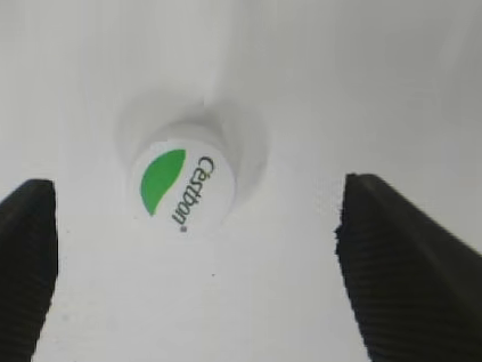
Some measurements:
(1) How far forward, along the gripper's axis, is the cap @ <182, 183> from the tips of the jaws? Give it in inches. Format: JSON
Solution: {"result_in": 1.1}
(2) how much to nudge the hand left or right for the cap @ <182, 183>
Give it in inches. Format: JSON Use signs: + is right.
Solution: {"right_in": -0.2}
